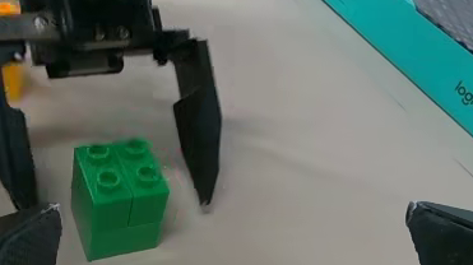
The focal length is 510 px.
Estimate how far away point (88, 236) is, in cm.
20.3
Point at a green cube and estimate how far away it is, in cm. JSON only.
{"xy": [119, 181], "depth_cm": 19.4}
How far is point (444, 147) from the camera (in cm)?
33.4
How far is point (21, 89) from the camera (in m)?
0.270
